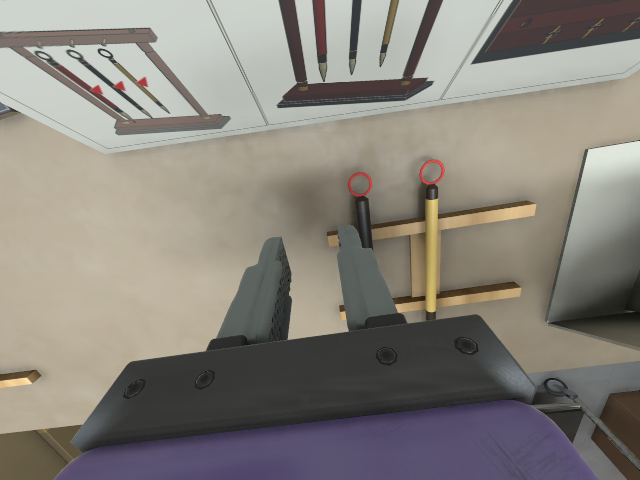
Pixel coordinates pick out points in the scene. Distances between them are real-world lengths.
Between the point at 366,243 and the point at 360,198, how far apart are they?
41 millimetres

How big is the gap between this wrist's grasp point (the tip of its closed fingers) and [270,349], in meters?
0.092

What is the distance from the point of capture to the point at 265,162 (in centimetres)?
22.1

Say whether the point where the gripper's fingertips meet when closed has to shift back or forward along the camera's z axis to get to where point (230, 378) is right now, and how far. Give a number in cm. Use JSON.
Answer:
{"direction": "back", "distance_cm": 9.4}

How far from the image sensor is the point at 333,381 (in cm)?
5.4

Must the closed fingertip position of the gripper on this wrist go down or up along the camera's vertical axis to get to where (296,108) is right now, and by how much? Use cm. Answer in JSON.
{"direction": "up", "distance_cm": 10.3}

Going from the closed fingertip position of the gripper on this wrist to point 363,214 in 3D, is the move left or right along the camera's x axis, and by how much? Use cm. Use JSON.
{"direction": "right", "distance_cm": 4.1}

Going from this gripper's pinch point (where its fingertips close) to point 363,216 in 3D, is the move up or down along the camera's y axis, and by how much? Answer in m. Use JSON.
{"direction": "up", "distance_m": 0.027}

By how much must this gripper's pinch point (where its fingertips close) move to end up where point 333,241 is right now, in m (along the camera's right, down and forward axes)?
(0.017, -0.006, 0.085)

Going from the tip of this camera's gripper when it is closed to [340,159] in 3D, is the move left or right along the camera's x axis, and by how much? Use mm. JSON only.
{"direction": "right", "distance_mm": 22}

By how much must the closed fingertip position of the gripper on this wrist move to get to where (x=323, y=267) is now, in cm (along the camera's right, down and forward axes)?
(0.8, 2.2, 11.0)

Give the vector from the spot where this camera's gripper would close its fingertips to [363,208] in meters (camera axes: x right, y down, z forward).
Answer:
(0.041, -0.034, 0.060)

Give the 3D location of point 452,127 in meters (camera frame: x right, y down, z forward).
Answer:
(0.111, -0.094, 0.210)

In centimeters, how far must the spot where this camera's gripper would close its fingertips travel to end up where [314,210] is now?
9.2

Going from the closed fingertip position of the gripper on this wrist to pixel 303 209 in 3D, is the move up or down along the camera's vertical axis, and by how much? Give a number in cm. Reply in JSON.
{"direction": "up", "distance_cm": 3.6}

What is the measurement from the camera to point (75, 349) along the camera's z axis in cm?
30.8

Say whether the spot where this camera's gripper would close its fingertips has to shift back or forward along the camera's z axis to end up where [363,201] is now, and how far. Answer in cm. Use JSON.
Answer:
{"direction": "forward", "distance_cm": 5.7}

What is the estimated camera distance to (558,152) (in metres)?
0.218
